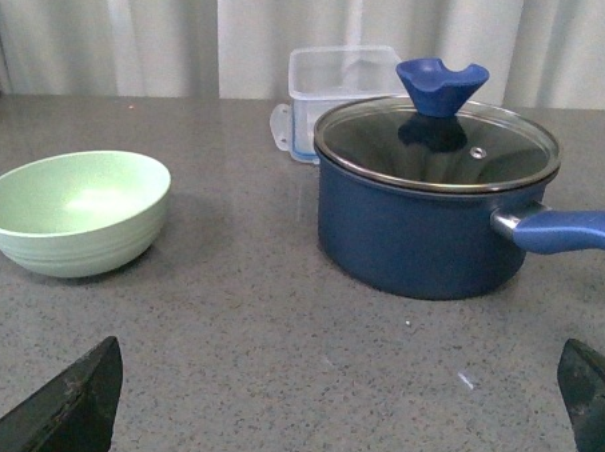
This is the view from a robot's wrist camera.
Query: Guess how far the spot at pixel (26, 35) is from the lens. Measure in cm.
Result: The spot at pixel (26, 35) has a depth from the camera of 71.1 cm.
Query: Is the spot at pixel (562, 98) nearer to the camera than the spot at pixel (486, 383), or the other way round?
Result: In the comparison between the spot at pixel (486, 383) and the spot at pixel (562, 98), the closer to the camera is the spot at pixel (486, 383).
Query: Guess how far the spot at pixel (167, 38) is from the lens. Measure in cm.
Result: The spot at pixel (167, 38) sits 70.7 cm from the camera.
